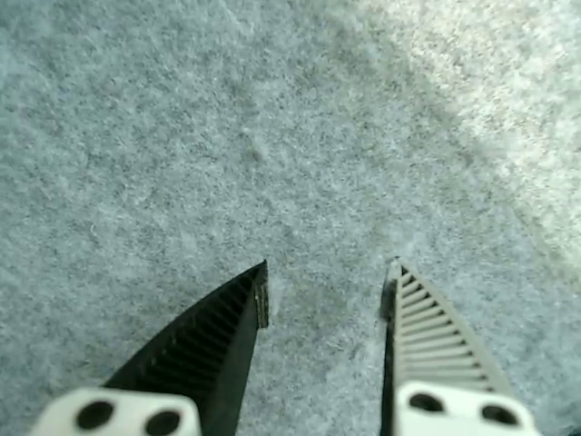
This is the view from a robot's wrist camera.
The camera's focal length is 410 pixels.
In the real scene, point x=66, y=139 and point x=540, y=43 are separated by 6.2 in, point to point.
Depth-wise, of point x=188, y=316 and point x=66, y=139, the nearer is point x=188, y=316.
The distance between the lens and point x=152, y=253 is 6.0 in.
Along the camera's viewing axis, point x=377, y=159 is 5.6 in out.
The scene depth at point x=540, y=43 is 5.1 in.
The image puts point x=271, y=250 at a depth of 6.0 in.
